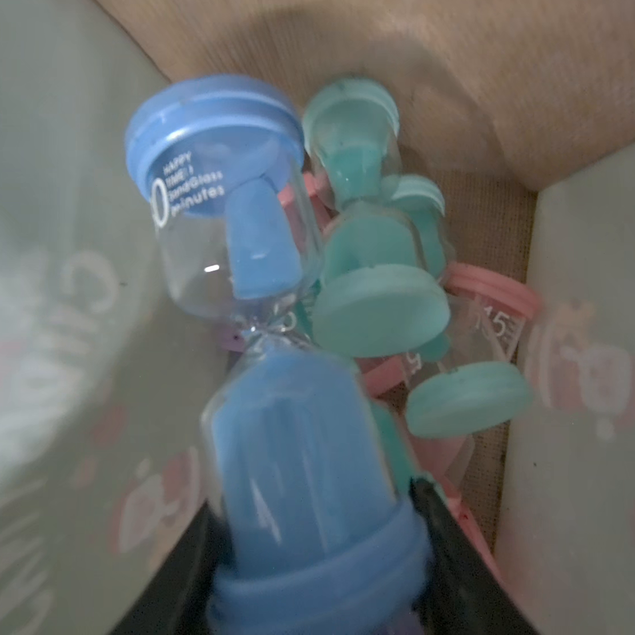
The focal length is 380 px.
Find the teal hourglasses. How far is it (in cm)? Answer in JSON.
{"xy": [375, 281], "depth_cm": 11.1}
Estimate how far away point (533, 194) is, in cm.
19.7
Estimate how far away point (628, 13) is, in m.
0.09
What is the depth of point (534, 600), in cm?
16.0
